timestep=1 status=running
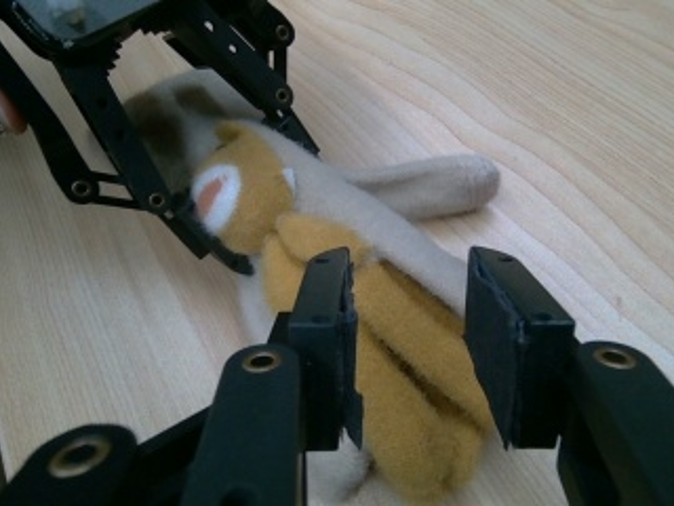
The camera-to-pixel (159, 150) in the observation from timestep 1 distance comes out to 7.3 in.
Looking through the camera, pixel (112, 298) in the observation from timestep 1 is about 8.0 in away.
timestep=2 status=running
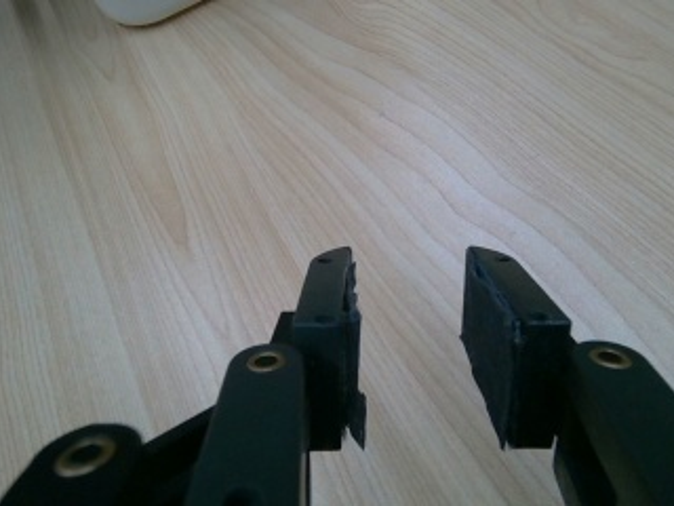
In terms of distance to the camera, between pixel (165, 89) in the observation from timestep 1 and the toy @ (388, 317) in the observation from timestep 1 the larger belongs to pixel (165, 89) in the observation from timestep 1.
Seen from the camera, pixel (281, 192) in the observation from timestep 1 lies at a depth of 6.1 in.
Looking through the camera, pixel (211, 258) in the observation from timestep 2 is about 8.0 in away.
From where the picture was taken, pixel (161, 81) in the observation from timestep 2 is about 10.6 in away.
